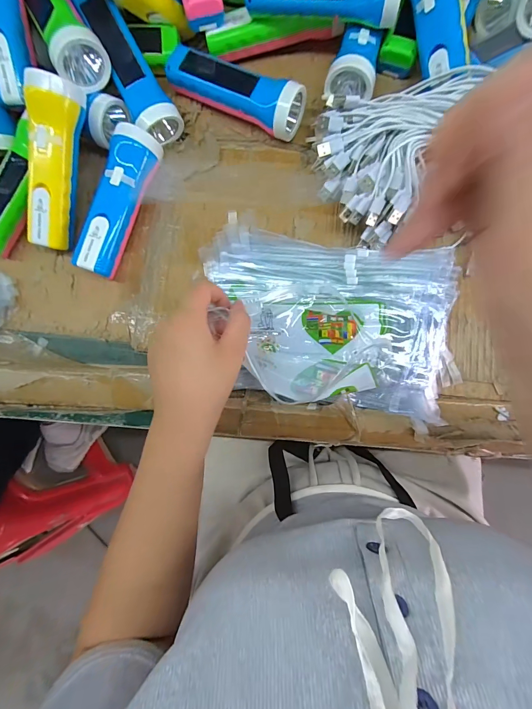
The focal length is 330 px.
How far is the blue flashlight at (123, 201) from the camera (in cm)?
36.9
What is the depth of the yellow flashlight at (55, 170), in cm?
34.5
